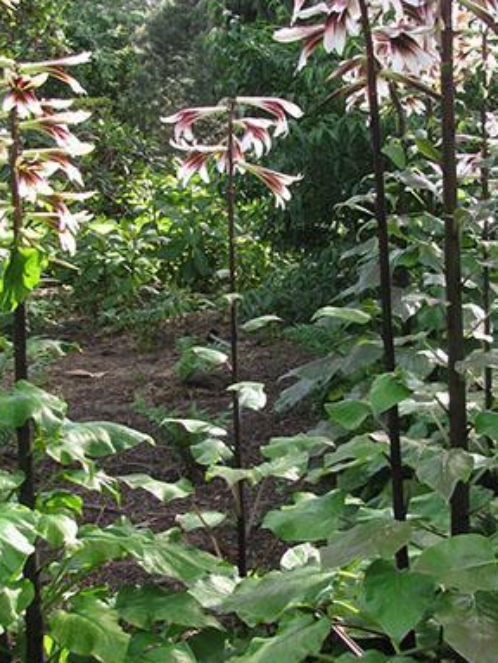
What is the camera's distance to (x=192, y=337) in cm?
616

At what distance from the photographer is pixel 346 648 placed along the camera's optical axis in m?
2.34

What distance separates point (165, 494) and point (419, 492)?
2.19ft

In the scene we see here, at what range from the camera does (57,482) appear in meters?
3.89

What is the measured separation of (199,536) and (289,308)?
275 cm

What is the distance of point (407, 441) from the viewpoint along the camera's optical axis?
7.07 feet

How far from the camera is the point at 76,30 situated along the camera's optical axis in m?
11.6

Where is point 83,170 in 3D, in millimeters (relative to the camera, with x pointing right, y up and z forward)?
(-1721, 1692, 9821)

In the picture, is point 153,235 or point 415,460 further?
point 153,235

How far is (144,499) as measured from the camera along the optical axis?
13.2 feet

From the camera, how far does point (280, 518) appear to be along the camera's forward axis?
228 cm

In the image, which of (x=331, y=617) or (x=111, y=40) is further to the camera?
(x=111, y=40)

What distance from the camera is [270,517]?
2.33 m

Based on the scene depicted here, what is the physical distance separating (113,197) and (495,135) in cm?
695

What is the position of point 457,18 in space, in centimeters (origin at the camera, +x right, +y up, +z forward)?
(49, 75, 217)

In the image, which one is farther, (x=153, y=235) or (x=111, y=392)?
(x=153, y=235)

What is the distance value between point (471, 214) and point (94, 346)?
4727 millimetres

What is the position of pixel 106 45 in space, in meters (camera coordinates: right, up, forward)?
(-1.94, 3.89, 12.68)

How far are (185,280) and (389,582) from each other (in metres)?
5.78

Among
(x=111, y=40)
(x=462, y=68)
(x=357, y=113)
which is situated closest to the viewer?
(x=462, y=68)

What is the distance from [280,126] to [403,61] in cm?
47

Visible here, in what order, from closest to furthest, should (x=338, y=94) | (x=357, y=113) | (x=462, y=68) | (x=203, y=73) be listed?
1. (x=338, y=94)
2. (x=462, y=68)
3. (x=357, y=113)
4. (x=203, y=73)

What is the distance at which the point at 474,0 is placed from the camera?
6.22ft
